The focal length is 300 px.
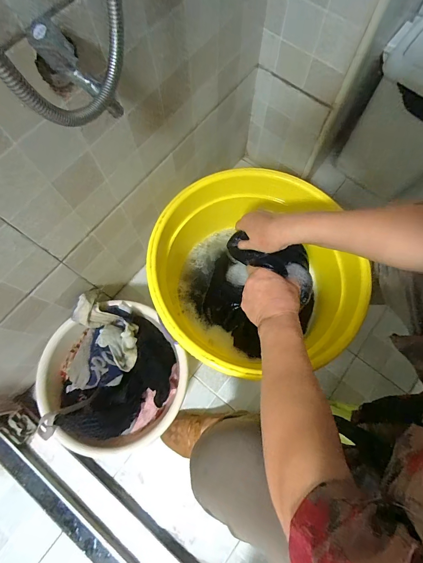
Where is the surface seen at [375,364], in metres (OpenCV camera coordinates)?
(0.417, 0.210, 0.763)

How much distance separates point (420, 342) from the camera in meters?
0.41

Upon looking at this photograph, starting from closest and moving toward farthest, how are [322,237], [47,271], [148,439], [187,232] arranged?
[322,237] → [47,271] → [148,439] → [187,232]

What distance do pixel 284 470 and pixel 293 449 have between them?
0.72 inches

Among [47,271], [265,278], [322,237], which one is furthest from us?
[47,271]

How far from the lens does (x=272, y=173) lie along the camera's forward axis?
1.787 feet

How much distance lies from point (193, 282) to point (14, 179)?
0.38 meters

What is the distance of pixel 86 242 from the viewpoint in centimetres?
56.3

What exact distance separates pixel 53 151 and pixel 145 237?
13.32 inches

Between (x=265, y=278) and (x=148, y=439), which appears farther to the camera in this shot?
(x=148, y=439)

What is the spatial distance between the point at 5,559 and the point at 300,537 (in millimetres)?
734

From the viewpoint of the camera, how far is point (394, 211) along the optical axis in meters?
0.35

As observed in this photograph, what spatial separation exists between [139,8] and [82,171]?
0.701 ft

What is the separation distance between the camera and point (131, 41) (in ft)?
1.25

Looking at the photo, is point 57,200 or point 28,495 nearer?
point 57,200

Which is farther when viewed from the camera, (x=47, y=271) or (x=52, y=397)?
(x=52, y=397)

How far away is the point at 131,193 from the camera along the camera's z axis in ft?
1.92

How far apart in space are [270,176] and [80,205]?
33.2 centimetres

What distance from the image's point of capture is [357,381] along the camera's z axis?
2.469ft

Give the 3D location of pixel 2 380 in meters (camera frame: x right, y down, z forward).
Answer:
(-0.415, 0.197, 0.598)

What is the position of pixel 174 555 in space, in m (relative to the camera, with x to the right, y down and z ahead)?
(-0.077, 0.566, 0.621)

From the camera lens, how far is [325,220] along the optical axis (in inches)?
15.24

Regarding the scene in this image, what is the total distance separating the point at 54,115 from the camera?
0.26 meters
